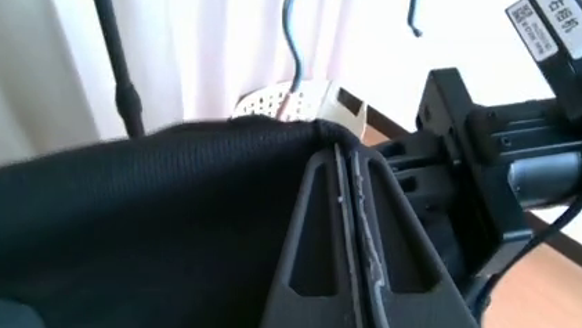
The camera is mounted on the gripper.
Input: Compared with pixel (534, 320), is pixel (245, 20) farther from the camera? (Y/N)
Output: N
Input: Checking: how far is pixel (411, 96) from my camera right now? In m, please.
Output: About 1.6 meters.
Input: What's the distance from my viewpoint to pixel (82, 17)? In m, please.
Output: Around 0.8 meters.
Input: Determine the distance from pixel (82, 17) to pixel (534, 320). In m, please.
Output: Approximately 1.4 meters.
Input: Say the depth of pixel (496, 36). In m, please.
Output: Depth: 1.3 meters.
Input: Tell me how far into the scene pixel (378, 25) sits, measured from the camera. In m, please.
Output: I'd say 1.5 meters.
